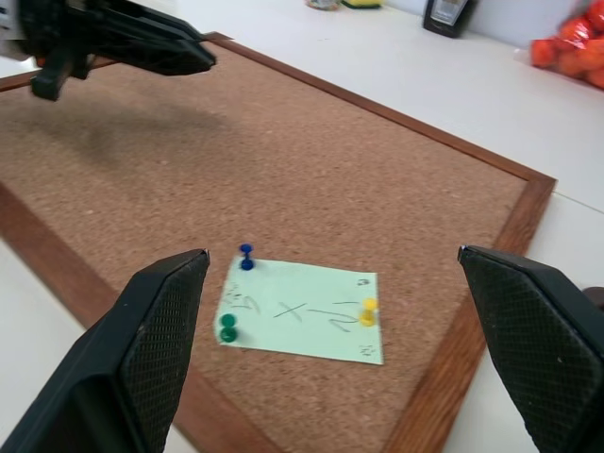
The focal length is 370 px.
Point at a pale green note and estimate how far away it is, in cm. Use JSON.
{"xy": [302, 316], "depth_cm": 17.3}
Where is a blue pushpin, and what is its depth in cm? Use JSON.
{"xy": [245, 254], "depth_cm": 18.6}
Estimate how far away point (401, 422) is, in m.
0.144
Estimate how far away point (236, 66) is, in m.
0.373
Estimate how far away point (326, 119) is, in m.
0.313
